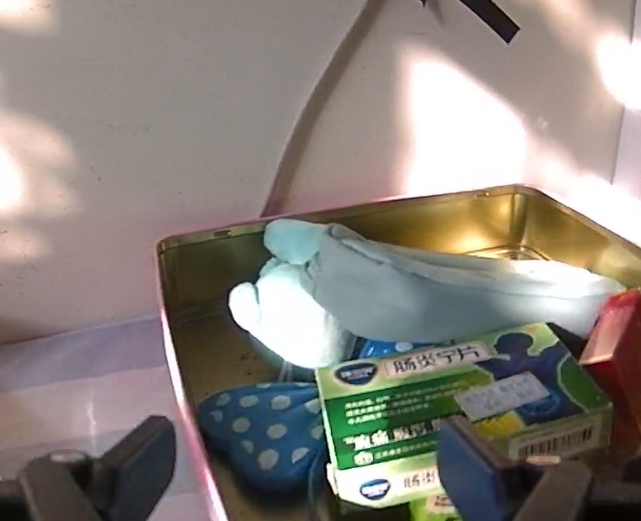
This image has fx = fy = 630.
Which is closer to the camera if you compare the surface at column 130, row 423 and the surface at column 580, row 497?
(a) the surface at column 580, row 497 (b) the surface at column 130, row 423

(a) the surface at column 580, row 497

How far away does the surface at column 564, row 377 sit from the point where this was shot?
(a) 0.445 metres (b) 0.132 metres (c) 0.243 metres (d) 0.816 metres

(c) 0.243 metres

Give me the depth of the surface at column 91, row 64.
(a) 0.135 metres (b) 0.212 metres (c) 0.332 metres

(c) 0.332 metres

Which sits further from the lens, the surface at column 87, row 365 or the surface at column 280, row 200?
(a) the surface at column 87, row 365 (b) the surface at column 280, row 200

(b) the surface at column 280, row 200

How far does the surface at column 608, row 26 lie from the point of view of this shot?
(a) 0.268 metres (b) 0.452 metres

(b) 0.452 metres

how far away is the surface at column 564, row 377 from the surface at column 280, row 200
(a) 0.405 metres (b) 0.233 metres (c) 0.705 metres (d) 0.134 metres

(b) 0.233 metres

